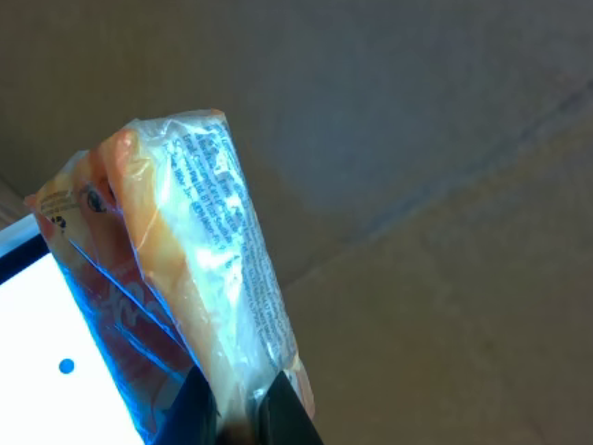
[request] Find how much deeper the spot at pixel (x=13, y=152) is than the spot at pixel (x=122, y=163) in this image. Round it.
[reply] 5 in
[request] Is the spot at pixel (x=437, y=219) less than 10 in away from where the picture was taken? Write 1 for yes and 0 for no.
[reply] 1
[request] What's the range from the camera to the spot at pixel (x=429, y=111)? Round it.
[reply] 7 in
